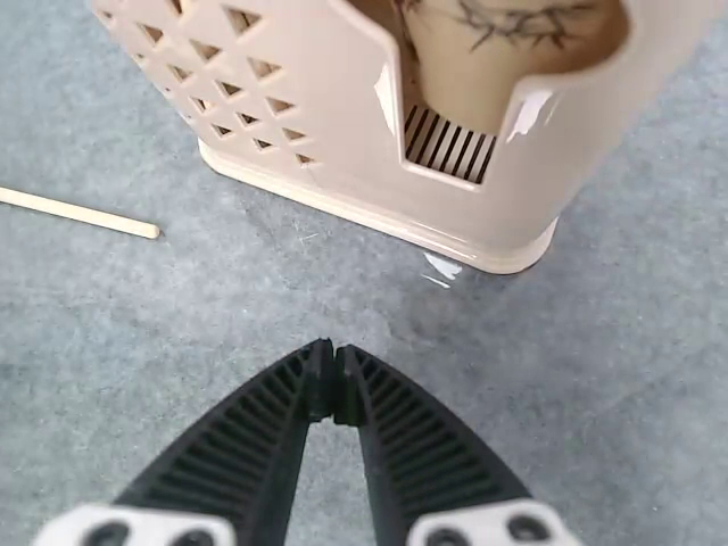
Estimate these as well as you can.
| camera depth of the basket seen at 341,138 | 14.3 centimeters |
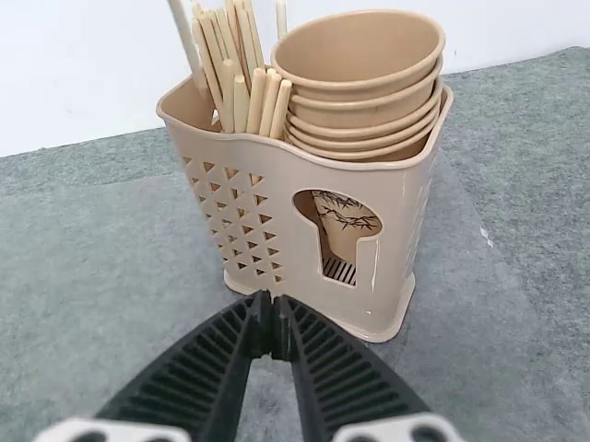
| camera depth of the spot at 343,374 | 9.3 centimeters |
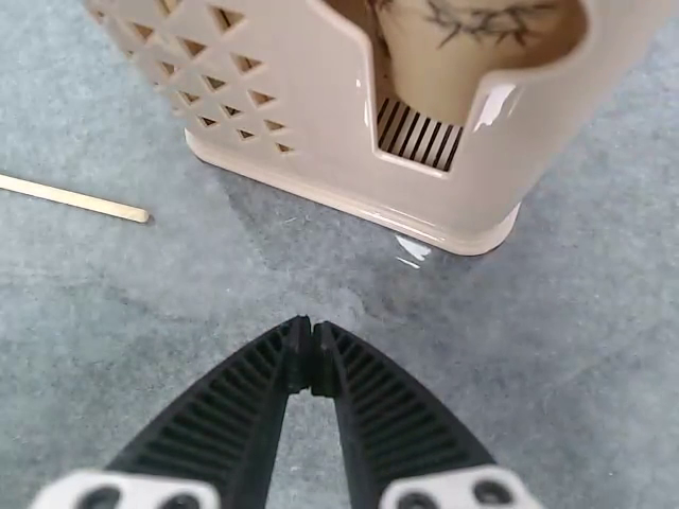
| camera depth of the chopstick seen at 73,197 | 21.2 centimeters |
